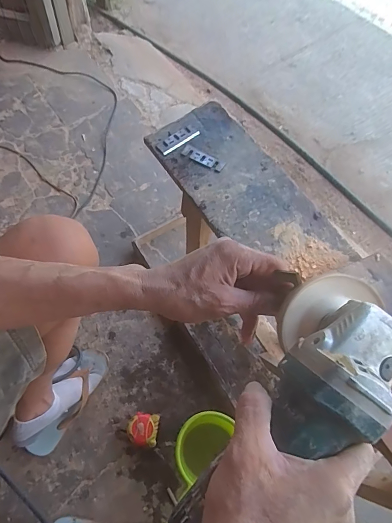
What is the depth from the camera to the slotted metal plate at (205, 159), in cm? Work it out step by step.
Edge pixels: (182, 150), (222, 169)
Physical size parallel to the image plane ≈ 7.9 cm
Apparent size = √((222 - 182)² + (169 - 150)²) = 44 px
Focal length ≈ 340 px
Distance = focal length · physical size / apparent size = 340 · 7.9 / 44 = 61.0 cm
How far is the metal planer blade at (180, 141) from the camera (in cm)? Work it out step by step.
Edge pixels: (159, 151), (196, 129)
Physical size parallel to the image plane ≈ 8.0 cm
Apparent size = √((196 - 159)² + (151 - 129)²) = 43 px
Distance = focal length · physical size / apparent size = 340 · 8.0 / 43 = 63.3 cm
